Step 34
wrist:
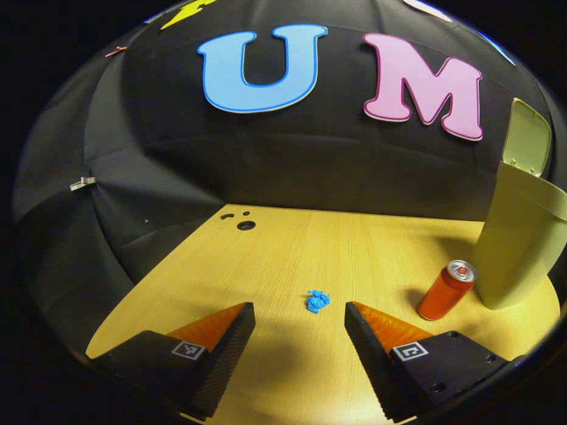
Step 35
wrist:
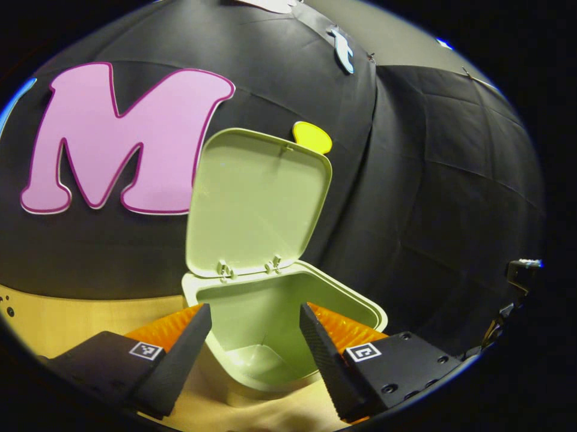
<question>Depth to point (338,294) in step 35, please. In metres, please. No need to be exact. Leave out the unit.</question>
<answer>0.26</answer>
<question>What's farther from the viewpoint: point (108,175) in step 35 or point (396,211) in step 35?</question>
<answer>point (396,211) in step 35</answer>
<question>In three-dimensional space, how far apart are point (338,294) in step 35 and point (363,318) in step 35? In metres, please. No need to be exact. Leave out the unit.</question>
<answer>0.06</answer>
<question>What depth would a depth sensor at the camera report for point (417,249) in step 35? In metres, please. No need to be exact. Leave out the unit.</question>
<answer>0.61</answer>
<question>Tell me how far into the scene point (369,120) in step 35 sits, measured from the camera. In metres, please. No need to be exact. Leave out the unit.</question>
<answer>0.66</answer>
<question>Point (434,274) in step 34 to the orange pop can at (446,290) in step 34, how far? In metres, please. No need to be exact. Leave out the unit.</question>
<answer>0.17</answer>
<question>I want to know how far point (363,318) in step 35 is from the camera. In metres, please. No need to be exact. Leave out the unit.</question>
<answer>0.22</answer>
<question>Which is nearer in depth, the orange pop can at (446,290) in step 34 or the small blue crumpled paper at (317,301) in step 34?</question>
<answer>orange pop can</answer>
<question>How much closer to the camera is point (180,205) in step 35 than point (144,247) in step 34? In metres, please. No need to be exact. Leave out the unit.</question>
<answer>0.28</answer>
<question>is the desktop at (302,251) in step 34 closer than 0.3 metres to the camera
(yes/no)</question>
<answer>No.</answer>
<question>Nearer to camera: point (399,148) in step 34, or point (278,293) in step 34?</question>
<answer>point (278,293) in step 34</answer>
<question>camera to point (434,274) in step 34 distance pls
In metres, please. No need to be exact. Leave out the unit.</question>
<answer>0.31</answer>
